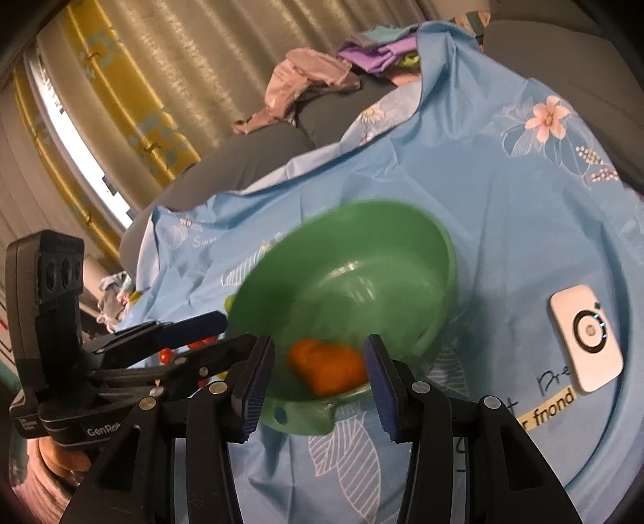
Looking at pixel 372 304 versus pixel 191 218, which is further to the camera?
pixel 191 218

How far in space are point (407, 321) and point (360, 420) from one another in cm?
9.8

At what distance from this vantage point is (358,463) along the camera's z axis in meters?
0.149

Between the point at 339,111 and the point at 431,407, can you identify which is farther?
the point at 339,111

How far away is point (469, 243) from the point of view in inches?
9.63

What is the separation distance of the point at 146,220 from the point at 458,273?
83.5 centimetres

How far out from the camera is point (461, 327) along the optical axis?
0.617ft

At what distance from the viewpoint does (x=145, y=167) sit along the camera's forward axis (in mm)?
883

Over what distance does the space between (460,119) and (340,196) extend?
34.4 cm

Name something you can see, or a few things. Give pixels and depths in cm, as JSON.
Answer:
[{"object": "oranges", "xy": [328, 369], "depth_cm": 17.3}]

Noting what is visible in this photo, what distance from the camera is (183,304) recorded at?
40.9 centimetres

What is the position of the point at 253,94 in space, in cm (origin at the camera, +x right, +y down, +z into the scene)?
(-28.0, -75.5, 80.0)

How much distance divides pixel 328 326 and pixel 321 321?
0.036 ft

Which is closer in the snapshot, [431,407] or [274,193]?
[431,407]

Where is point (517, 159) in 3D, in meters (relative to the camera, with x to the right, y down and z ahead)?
(0.347, -0.207, 0.299)

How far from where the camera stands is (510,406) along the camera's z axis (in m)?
0.122

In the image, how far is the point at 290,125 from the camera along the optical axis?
555 millimetres

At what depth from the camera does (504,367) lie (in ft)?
0.474
